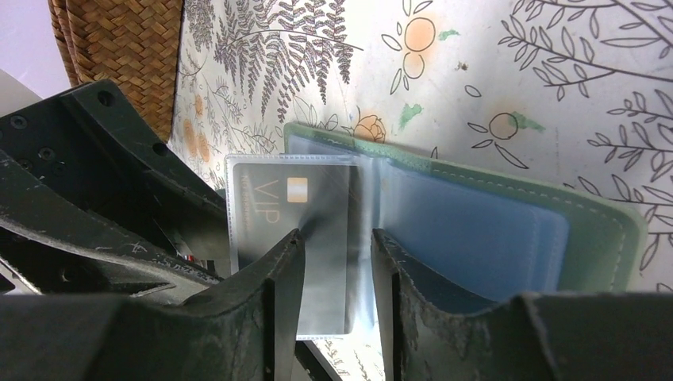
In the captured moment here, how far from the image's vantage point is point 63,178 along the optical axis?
151 mm

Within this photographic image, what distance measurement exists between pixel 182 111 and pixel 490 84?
0.325 metres

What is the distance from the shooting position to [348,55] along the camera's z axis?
14.4 centimetres

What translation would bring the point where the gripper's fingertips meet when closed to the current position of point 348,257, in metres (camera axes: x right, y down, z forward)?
(0.005, 0.011, 0.008)

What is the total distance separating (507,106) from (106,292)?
17.8cm

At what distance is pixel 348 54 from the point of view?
0.145 metres

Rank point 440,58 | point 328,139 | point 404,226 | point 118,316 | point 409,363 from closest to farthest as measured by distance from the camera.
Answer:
point 118,316
point 409,363
point 440,58
point 404,226
point 328,139

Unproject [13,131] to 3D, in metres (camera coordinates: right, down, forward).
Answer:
(-0.131, -0.025, 0.136)

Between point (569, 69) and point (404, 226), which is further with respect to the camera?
point (404, 226)

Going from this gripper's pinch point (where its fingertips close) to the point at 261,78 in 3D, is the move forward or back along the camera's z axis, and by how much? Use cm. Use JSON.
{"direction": "forward", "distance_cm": 5.8}

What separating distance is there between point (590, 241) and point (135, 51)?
342 millimetres

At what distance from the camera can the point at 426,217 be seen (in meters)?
0.128

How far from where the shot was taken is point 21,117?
0.138 metres

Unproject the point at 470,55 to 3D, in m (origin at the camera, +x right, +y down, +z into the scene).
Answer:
(0.040, -0.042, 0.104)

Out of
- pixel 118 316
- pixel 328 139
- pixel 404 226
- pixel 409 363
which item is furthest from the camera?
pixel 328 139

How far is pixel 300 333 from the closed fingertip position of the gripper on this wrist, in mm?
56

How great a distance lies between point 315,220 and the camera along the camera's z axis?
0.489ft

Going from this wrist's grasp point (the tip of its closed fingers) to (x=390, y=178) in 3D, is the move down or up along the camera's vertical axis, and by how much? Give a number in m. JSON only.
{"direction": "up", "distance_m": 0.025}

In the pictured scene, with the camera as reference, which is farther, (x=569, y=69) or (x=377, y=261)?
(x=377, y=261)

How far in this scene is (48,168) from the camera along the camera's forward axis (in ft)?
0.480

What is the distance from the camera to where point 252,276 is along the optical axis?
92 mm

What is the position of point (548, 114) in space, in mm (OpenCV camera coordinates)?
(56, -21, 90)

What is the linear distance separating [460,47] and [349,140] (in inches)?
2.53

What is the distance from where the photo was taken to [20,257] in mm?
132

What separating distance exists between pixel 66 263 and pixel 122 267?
0.026m

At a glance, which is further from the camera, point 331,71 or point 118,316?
point 331,71

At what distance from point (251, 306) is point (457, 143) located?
8.2 cm
